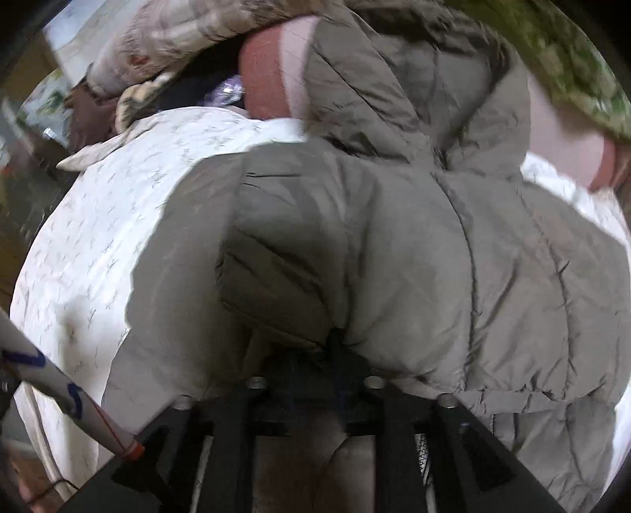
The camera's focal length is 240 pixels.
Calculate the distance from the spot at (194, 417) to the spot at (336, 355).
A. 6.0 centimeters
B. 3.1 centimeters
A
Could you figure out which of the spot at (122, 273) and the spot at (260, 247) is farther away?
A. the spot at (260, 247)
B. the spot at (122, 273)
B
how far behind the spot at (194, 417), depth-wise, is the spot at (166, 386)?
A. 6.9 centimeters
B. 11.4 centimeters
A
the depth at the spot at (126, 408)?
A. 18.9 centimeters
B. 8.2 centimeters
C. 12.4 centimeters
C
How far away from the viewer does the spot at (336, 355) sit?
A. 4.9 centimeters
B. 18.1 centimeters
C. 9.5 centimeters
D. 2.6 centimeters
C
Could you estimate how far the spot at (176, 96) is from the camera?
A. 13.7 centimeters
B. 22.1 centimeters
C. 35.7 centimeters
C
